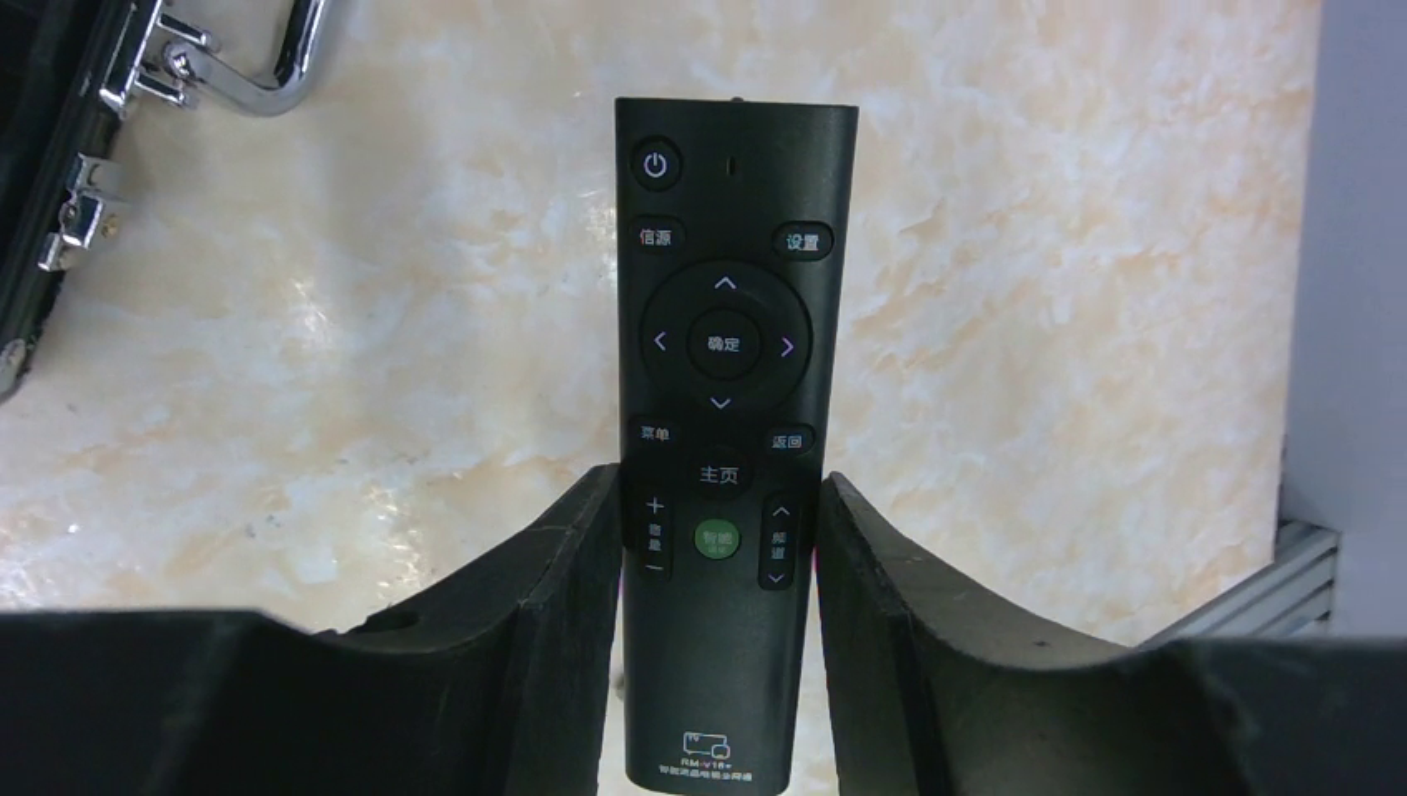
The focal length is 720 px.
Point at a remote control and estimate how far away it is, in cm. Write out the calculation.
Position in the image: (732, 332)
Endpoints: (623, 446), (823, 446)
Size in the image = 823 − 623 = 200 px
Actual size ≈ 3.7 cm
Depth = focal length × actual size / size in the image = 720 × 3.7 / 200 = 13.3 cm
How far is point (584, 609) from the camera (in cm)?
11.1
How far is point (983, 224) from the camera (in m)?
0.329
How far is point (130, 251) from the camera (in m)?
0.200
